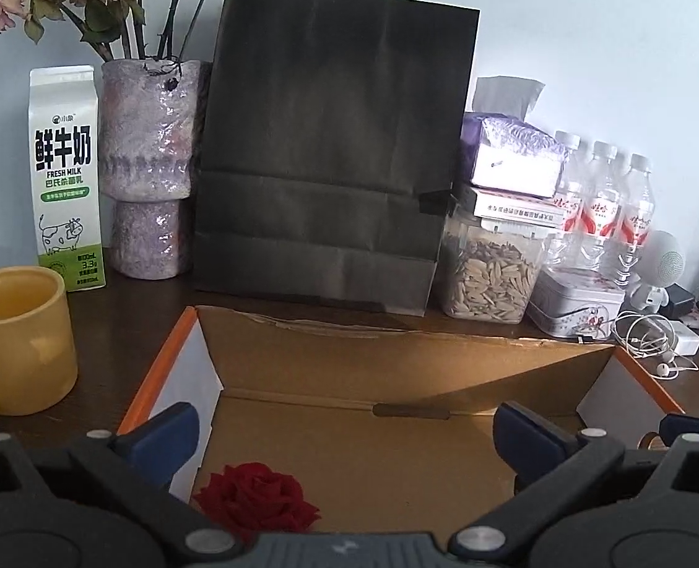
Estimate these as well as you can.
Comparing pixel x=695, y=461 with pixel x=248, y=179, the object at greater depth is pixel x=248, y=179.
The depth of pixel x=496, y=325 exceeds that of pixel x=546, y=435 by 39.7 centimetres.
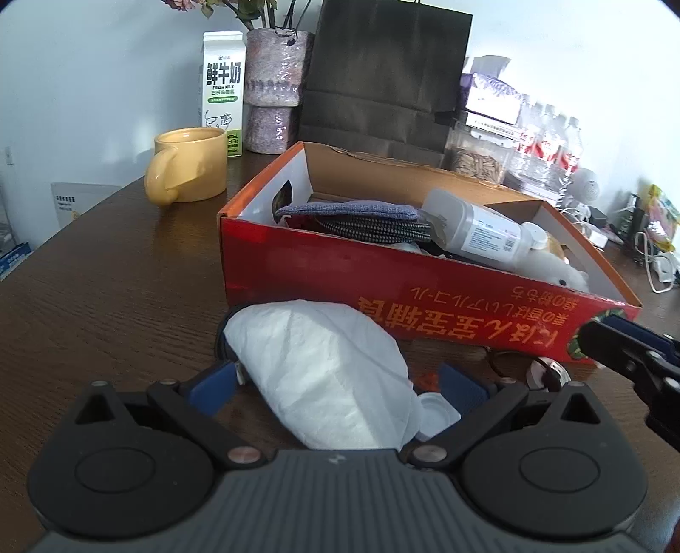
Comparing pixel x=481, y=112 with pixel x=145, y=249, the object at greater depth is pixel x=481, y=112.
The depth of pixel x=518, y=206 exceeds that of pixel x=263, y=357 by 20.4 centimetres.
